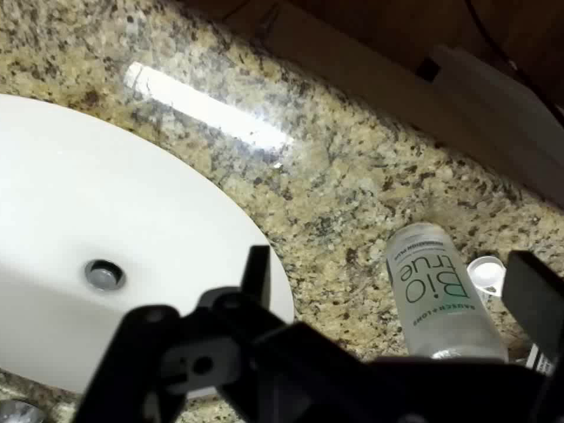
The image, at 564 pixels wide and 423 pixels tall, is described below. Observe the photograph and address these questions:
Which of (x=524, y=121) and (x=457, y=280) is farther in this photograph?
(x=524, y=121)

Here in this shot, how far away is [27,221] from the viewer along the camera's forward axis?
0.39 m

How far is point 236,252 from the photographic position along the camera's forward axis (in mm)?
385

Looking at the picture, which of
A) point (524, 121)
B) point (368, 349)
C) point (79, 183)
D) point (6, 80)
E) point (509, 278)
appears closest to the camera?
point (509, 278)

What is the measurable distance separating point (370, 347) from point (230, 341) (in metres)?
0.36

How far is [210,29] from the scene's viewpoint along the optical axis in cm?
29.6

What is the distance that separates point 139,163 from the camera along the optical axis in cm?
34.9

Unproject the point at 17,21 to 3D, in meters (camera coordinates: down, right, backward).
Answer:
(-0.126, -0.174, -0.299)

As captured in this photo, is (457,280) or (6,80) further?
(6,80)

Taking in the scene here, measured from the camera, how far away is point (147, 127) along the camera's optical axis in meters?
0.33

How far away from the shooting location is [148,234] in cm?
38.5

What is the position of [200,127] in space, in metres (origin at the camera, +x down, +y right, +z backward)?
(-0.063, -0.061, -0.329)

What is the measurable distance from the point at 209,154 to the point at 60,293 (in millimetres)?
223

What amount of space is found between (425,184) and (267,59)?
0.512 feet

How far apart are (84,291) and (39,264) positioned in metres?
0.05

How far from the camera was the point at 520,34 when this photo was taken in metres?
1.12

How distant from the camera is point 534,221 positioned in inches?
13.75
